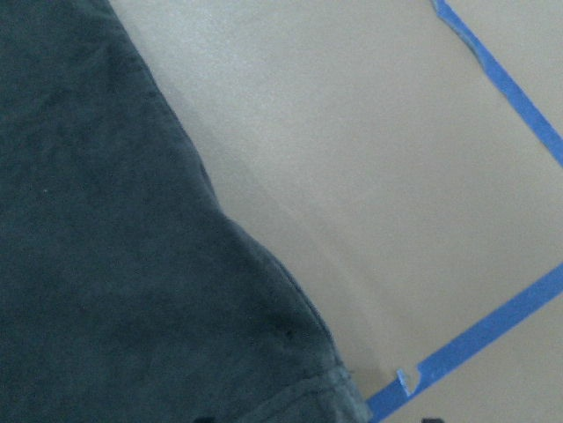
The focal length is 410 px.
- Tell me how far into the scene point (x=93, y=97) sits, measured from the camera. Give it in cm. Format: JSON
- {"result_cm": 20.5}
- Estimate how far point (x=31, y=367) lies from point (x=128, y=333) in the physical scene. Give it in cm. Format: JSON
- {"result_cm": 4.3}
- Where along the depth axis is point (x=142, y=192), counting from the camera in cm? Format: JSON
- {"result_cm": 19.2}
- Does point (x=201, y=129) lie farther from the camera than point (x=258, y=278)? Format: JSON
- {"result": true}
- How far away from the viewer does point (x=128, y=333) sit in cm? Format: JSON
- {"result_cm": 17.3}
